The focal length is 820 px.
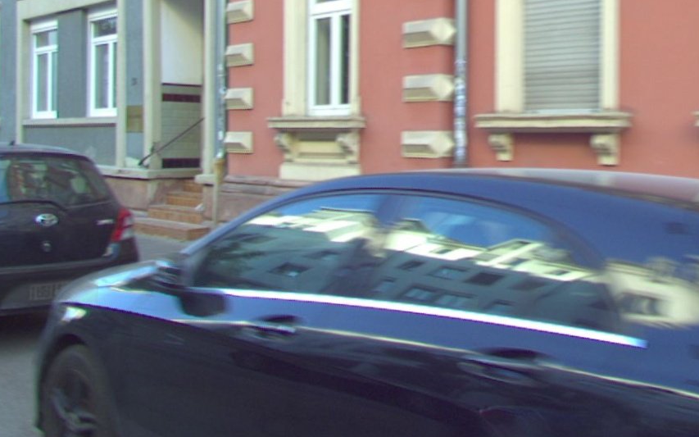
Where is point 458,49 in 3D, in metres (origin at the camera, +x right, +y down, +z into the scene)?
(1.05, -1.57, 7.69)

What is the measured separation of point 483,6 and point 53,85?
1072cm

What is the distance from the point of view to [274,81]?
9.92 meters

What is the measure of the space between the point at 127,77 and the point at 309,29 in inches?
176

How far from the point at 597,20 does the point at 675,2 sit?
85cm

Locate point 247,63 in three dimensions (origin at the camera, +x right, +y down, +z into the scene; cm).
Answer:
(-123, -187, 1031)

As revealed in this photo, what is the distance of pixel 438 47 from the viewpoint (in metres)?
7.87

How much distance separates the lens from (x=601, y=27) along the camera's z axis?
22.3 feet

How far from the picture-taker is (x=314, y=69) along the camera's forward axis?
31.7 ft

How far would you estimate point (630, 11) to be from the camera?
253 inches

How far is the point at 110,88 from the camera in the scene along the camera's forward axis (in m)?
14.1

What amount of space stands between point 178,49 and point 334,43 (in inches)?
171

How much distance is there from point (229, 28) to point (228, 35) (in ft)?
1.13

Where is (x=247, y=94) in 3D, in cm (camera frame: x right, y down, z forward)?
(-124, -149, 1030)

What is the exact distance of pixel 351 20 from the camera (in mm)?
8764

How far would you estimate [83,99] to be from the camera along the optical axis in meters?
14.6

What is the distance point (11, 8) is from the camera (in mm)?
16596

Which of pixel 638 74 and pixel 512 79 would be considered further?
pixel 512 79

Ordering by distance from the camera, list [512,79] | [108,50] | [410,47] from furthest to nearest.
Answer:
[108,50] → [410,47] → [512,79]

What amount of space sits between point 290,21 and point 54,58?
803 centimetres

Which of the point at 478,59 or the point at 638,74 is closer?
the point at 638,74

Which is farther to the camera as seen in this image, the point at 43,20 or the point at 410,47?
the point at 43,20

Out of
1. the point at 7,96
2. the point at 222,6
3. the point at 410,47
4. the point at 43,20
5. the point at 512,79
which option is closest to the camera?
the point at 512,79
